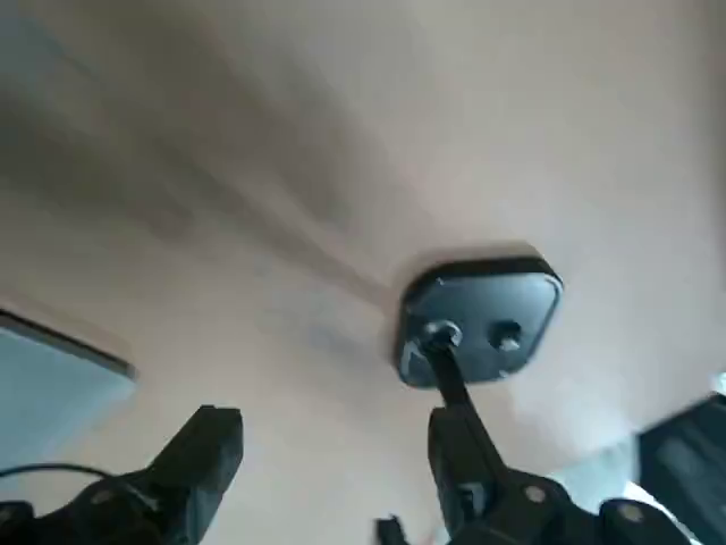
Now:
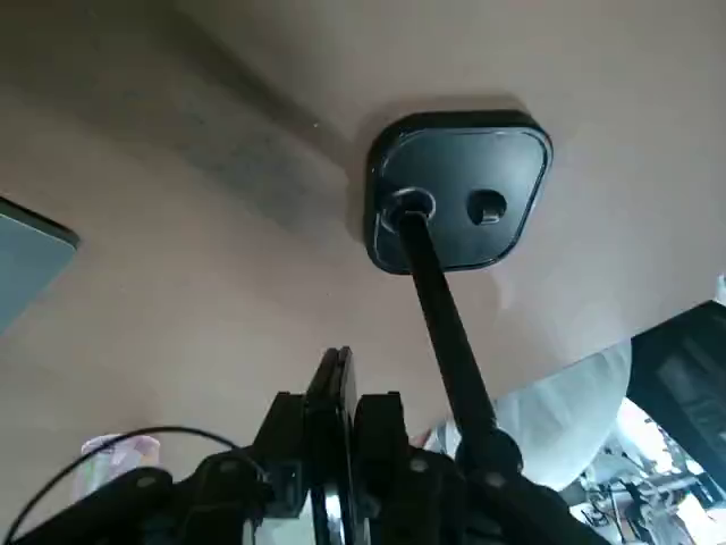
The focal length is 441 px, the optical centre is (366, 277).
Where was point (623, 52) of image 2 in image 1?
[616, 210]
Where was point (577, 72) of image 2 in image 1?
[580, 225]
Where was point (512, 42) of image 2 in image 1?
[525, 208]
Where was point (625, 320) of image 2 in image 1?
[630, 415]
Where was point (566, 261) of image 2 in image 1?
[574, 368]
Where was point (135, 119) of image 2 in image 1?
[205, 279]
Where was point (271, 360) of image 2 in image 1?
[296, 469]
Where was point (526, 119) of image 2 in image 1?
[541, 265]
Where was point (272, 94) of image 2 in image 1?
[324, 255]
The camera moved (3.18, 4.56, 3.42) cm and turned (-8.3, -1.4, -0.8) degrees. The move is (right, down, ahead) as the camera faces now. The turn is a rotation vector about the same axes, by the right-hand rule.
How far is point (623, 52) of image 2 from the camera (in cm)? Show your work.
Same point in image 1: (616, 210)
Lens distortion: small
Without the rotation = (616, 210) rotated by (8.3, 1.4, 0.8) degrees = (641, 145)
Shift in y = 145 - 52 = 93 px
Pixels from centre = 145 - 277 = -132 px
Depth = (focal length · move down - pixels from centre · move ahead) / shift = (441 · 4.56 - (-132) · 3.42) / 93 = (2010.96 - (-451.44)) / 93 = 2462.4 / 93 = 26.5 cm
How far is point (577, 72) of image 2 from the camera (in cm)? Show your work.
Same point in image 1: (580, 225)
Lens distortion: small
Without the rotation = (580, 225) rotated by (8.3, 1.4, 0.8) degrees = (601, 161)
Shift in y = 161 - 72 = 89 px
Pixels from centre = 161 - 277 = -116 px
Depth = (focal length · move down - pixels from centre · move ahead) / shift = (441 · 4.56 - (-116) · 3.42) / 89 = (2010.96 - (-396.72)) / 89 = 2407.68 / 89 = 27.1 cm
